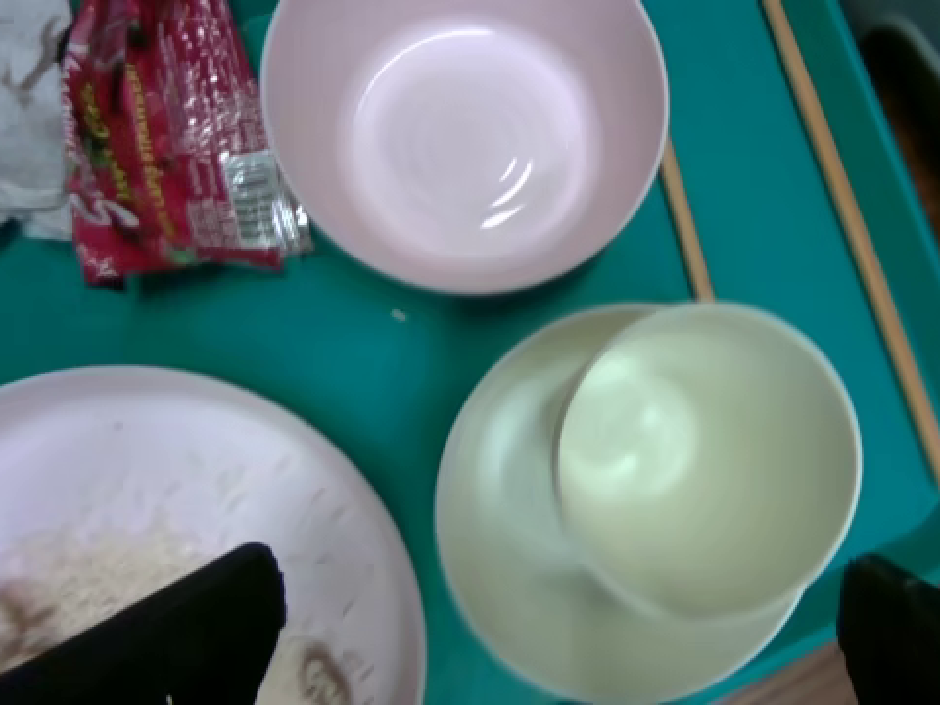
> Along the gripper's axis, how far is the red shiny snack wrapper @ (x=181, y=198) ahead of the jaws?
13.1 cm.
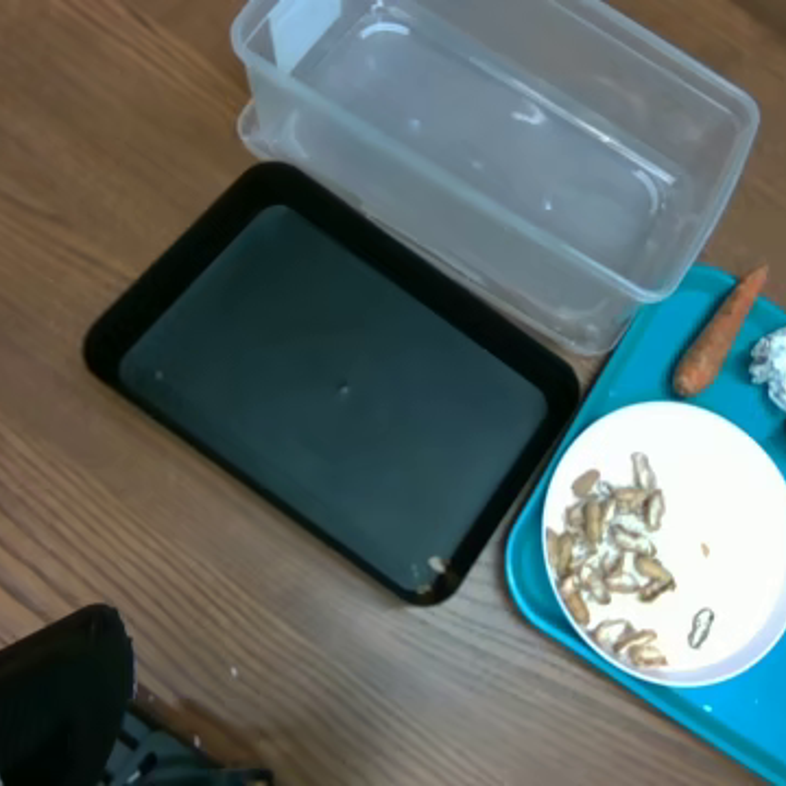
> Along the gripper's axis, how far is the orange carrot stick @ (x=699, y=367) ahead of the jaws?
39.2 cm.
